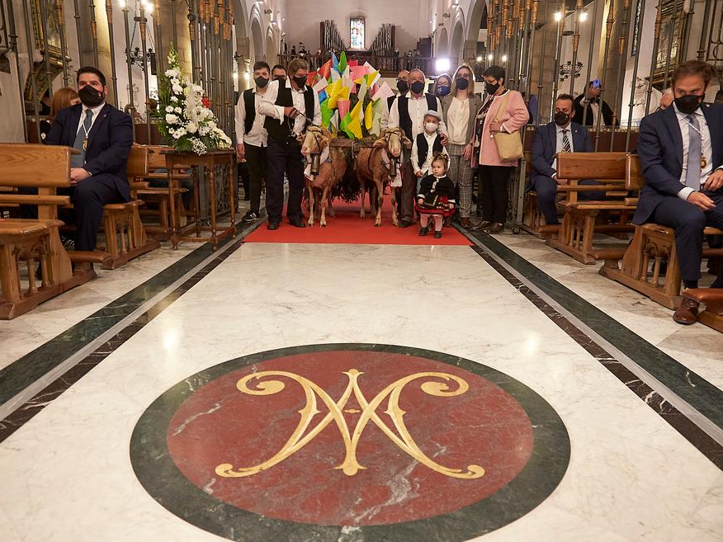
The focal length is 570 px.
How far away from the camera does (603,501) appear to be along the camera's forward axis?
1548mm

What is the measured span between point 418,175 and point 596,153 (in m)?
1.67

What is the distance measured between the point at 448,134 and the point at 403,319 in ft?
12.6

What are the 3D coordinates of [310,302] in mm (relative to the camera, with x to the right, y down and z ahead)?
(-303, 187, 3426)

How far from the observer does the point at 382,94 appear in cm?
668

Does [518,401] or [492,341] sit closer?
[518,401]

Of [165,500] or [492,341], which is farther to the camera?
[492,341]

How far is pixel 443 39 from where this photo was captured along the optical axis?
22.1 m

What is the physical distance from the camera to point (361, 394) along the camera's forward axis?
2159 millimetres

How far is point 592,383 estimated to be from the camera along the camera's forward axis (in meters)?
2.33

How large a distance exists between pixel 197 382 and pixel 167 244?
10.9ft

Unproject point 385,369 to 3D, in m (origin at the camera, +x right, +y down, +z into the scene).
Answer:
(0.10, 0.41, 2.42)

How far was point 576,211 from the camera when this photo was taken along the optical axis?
15.7 feet

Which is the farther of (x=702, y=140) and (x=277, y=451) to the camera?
(x=702, y=140)

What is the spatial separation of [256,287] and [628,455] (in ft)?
8.35

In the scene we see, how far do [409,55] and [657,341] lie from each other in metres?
23.5

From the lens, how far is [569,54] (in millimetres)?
18104

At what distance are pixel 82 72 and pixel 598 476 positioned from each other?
442 cm

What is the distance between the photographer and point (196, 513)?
1.48 meters

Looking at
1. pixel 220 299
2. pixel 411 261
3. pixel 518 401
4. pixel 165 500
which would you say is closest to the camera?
pixel 165 500

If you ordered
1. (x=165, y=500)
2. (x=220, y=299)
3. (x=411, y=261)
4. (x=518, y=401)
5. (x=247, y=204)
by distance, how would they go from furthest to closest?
1. (x=247, y=204)
2. (x=411, y=261)
3. (x=220, y=299)
4. (x=518, y=401)
5. (x=165, y=500)

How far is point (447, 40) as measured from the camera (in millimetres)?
20989

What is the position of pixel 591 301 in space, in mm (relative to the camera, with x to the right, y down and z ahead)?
(1428, 190, 3564)
